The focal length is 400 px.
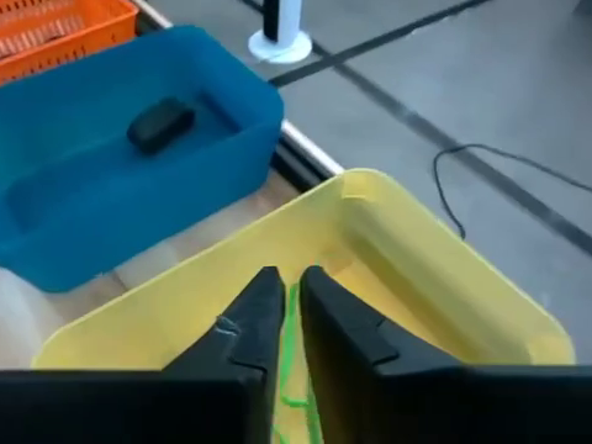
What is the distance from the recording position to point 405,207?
0.207 meters

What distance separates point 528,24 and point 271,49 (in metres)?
1.384

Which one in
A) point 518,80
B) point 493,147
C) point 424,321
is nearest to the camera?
point 424,321

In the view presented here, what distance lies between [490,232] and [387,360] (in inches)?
55.68

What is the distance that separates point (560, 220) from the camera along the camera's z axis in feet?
4.594

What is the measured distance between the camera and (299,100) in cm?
166.3

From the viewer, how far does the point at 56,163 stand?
0.280 meters

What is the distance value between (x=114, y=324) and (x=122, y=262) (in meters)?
0.082

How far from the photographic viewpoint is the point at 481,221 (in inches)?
53.78

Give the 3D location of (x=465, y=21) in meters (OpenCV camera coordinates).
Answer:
(0.874, -1.042, 2.146)

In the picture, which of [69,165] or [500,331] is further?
[69,165]

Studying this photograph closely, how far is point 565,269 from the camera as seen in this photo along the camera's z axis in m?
1.285

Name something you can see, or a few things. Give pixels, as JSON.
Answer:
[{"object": "thin green rubber band", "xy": [289, 323]}]

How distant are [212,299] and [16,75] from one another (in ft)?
0.756

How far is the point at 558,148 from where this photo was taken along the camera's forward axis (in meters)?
1.607

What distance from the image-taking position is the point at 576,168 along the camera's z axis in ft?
5.088

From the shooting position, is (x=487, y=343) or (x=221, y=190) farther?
(x=221, y=190)

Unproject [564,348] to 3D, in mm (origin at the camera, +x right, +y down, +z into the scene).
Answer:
(104, 49, 166)
